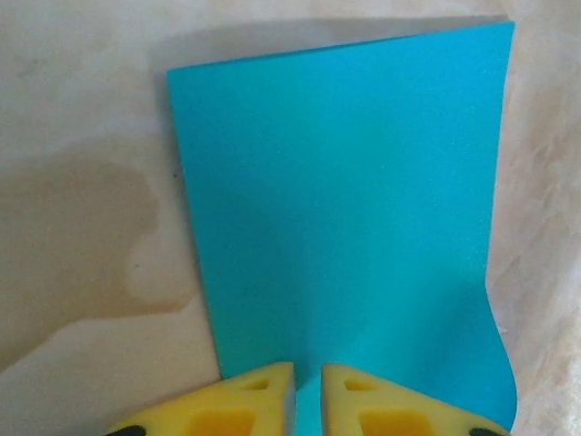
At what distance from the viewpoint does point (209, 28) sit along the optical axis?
0.06 m

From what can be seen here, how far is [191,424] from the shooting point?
6.9 cm

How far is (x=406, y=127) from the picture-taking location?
0.308 feet

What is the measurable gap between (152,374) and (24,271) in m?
0.03

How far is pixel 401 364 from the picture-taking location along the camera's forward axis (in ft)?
0.39

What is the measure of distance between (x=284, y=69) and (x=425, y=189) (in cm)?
5.1

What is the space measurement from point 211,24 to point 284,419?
2.50 inches

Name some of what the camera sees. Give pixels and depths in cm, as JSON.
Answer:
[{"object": "faint darker stain", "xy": [60, 256], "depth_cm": 5.8}]

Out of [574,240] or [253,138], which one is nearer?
[253,138]

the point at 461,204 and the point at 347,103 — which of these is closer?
the point at 347,103

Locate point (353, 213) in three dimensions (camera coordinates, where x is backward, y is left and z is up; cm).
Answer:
(-9.1, -1.3, 0.1)

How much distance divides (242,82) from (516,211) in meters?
0.12

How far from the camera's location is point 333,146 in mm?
82

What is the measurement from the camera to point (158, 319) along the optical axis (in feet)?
0.23

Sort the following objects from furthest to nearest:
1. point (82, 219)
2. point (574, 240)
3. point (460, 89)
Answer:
1. point (574, 240)
2. point (460, 89)
3. point (82, 219)

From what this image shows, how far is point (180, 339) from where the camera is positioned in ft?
0.24

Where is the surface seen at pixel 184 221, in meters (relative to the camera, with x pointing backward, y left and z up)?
(-0.068, 0.017, -0.001)

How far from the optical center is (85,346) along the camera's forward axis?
64 millimetres
